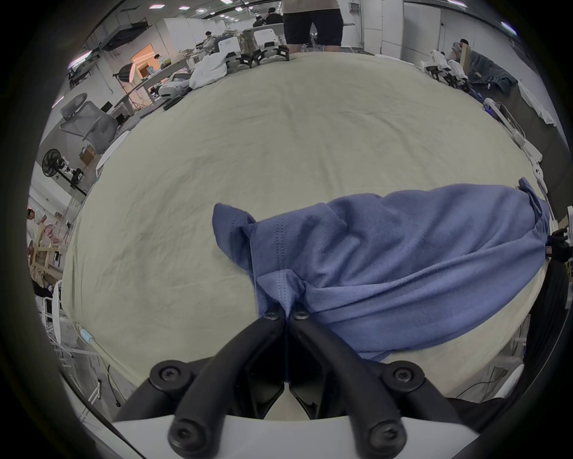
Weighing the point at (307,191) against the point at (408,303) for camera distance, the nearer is the point at (408,303).
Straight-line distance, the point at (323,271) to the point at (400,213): seven centimetres.
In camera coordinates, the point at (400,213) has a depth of eleven centimetres.
